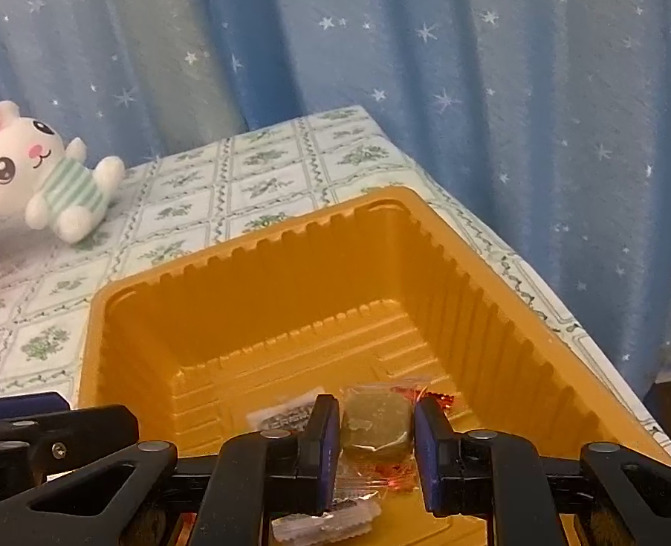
Question: Depth of the surface at (52, 362) from the viewer? Use centimeters. A rough figure will do. Return JSON.
Answer: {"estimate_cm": 38}

Question: Work out which of the surface at (560, 178) and the surface at (211, 344) is closer to the camera. Return JSON.
Answer: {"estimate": "surface at (211, 344)"}

Question: Of the surface at (502, 204) and the surface at (107, 15), which has the smaller depth? Return JSON.
Answer: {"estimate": "surface at (107, 15)"}

